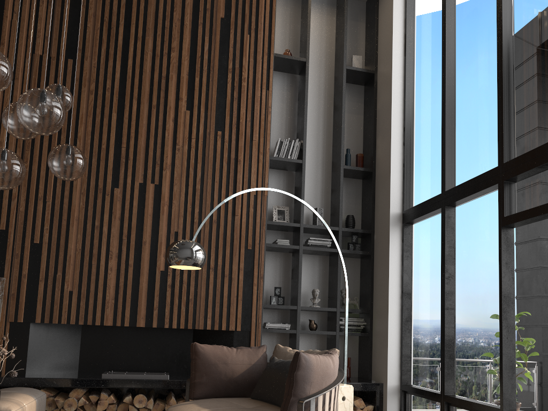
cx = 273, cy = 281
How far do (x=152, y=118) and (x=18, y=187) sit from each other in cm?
163

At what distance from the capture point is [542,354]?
21.7ft

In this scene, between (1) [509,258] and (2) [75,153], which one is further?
(1) [509,258]

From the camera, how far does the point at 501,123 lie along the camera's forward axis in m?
4.04

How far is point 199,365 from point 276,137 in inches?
135

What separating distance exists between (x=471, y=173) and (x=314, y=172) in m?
2.23

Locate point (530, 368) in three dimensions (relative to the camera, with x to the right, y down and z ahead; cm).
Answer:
(363, 123, 663)

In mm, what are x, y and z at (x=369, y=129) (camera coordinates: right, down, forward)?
(1283, -2049, 6293)

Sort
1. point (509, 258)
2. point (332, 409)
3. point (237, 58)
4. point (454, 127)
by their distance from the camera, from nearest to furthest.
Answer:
1. point (332, 409)
2. point (509, 258)
3. point (454, 127)
4. point (237, 58)

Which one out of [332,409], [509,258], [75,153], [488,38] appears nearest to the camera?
[75,153]

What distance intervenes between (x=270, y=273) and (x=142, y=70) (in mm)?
2816

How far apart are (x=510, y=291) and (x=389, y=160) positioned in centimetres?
247

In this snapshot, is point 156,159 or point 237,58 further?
point 237,58

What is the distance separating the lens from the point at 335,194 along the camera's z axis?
614 centimetres

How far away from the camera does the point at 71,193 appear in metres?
5.10

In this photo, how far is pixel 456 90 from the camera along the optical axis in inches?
194

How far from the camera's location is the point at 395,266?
5589mm

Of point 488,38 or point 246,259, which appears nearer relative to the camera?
point 488,38

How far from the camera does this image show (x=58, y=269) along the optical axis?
16.3 feet

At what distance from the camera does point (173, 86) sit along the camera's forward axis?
17.9 feet

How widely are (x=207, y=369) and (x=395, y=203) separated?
308 centimetres

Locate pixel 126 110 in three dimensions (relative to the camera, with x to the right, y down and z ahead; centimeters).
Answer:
(-167, -193, 528)

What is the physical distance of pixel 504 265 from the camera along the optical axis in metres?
3.93
